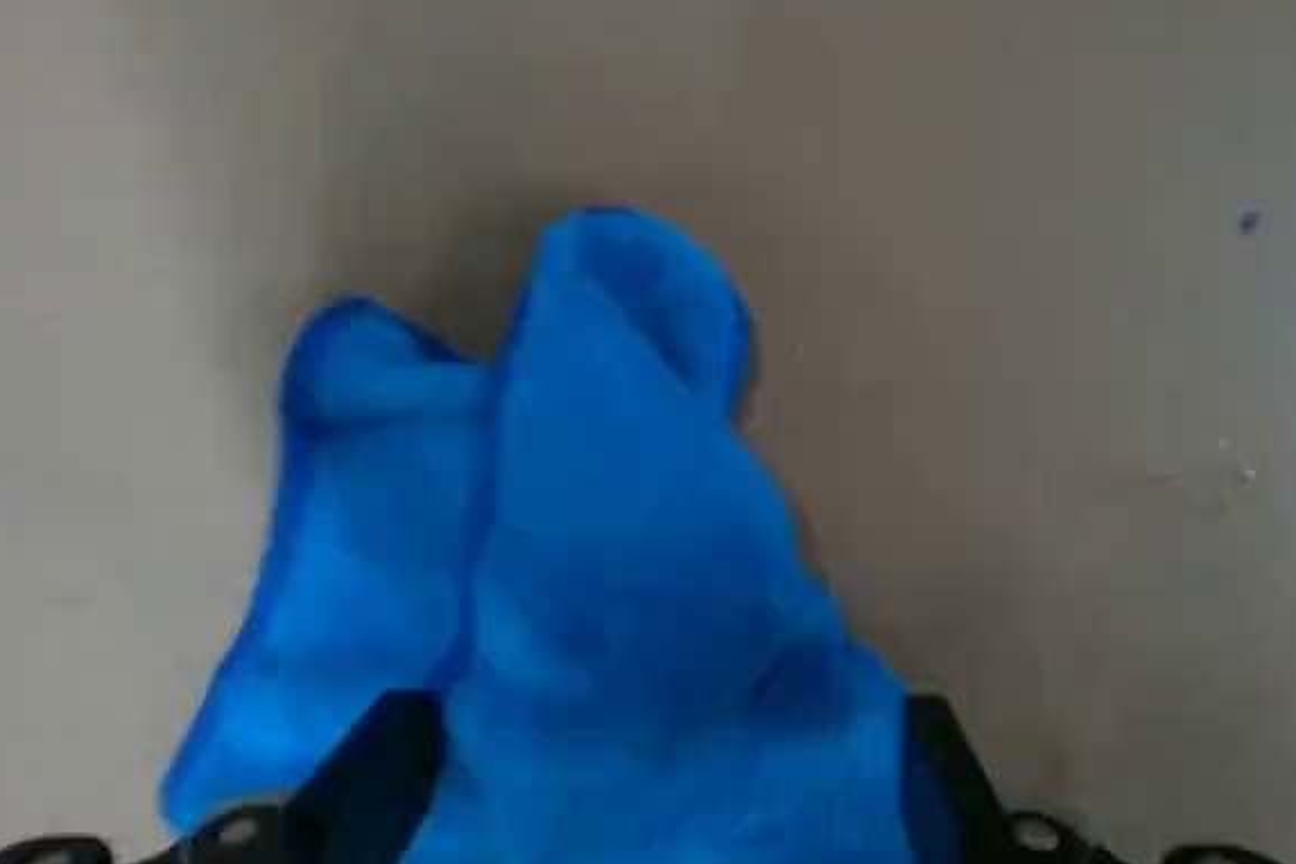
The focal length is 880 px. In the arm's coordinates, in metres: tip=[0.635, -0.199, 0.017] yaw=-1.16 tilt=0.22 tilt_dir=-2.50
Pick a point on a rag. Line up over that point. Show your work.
Rag: at (602, 620)
Spot straight below the gripper: (669, 713)
Error right in the picture ≈ -0.010 m
Error up in the picture ≈ 0.023 m
Picture right, in the arm's axes = (cos(yaw), sin(yaw)) = (cos(-1.16), sin(-1.16)) = (0.399, -0.917)
Picture up, in the arm's axes = (-sin(yaw), cos(yaw)) = (0.917, 0.399)
Move = error right · picture right + error up · picture up = -0.010 · (0.399, -0.917) + 0.023 · (0.917, 0.399) = (0.017, 0.018) m
New position = tip + move = (0.635, -0.199) + (0.017, 0.018) = (0.652, -0.181) m
Length of the move = √(0.017² + 0.018²) = 0.025 m
Lined up to begin with (within 0.02 m)? 0.025 ≥ 0.02, so no
